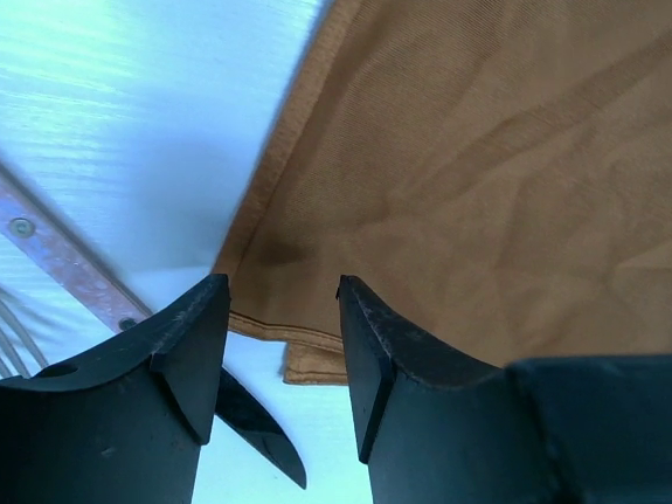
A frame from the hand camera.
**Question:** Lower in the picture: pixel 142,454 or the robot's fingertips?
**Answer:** Pixel 142,454 is lower in the picture.

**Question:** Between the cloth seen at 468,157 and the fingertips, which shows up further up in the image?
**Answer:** The cloth seen at 468,157 is further up in the image.

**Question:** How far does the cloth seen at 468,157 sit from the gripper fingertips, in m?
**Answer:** Around 0.080 metres to the cloth seen at 468,157.

